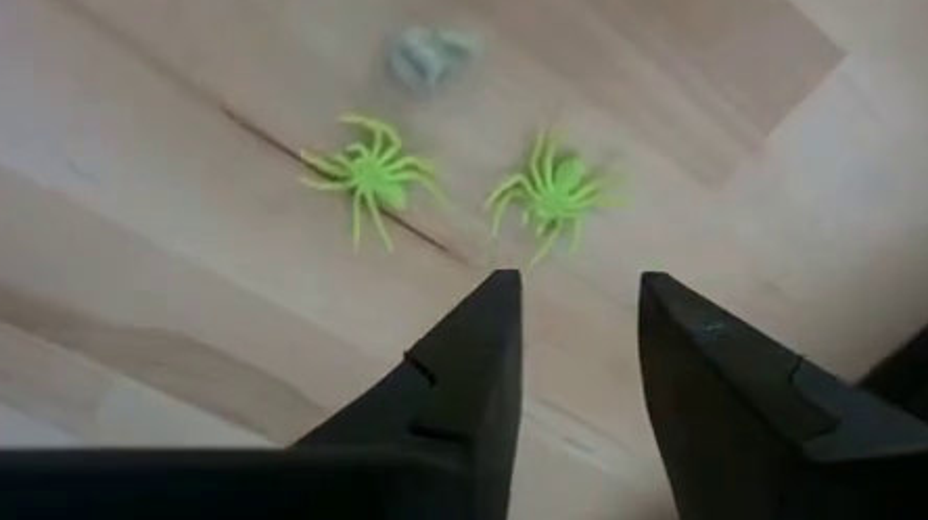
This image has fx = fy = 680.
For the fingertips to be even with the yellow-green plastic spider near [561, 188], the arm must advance 56 mm.
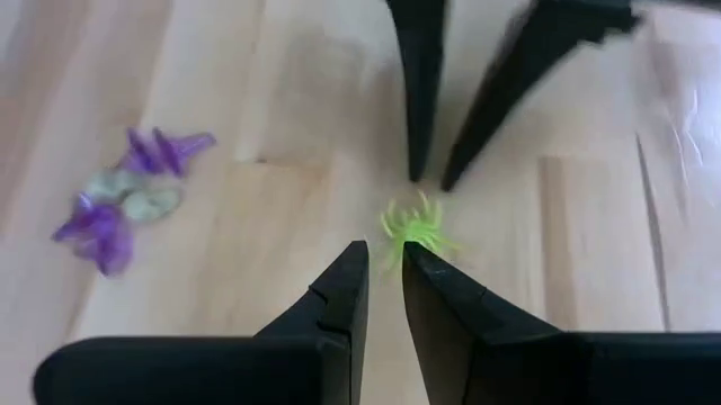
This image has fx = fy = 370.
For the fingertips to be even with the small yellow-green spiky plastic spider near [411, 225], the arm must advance 39 mm.
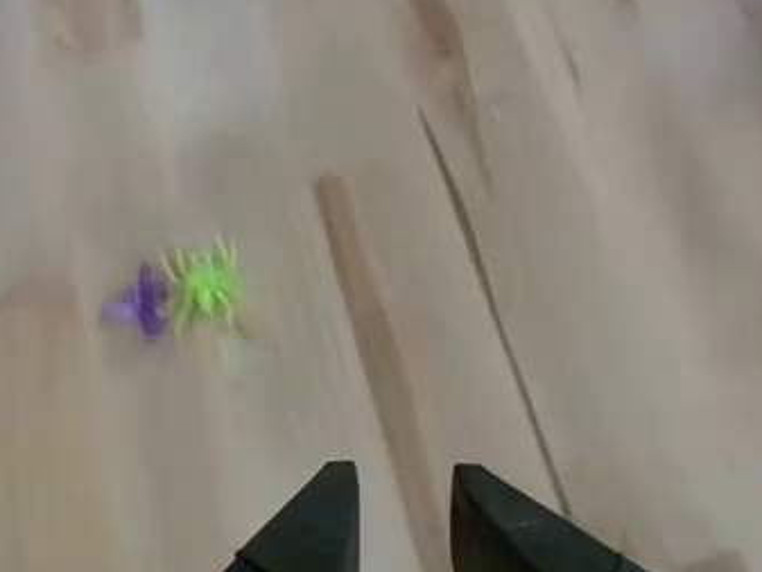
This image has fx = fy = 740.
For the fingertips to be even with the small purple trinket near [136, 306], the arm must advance 143 mm.
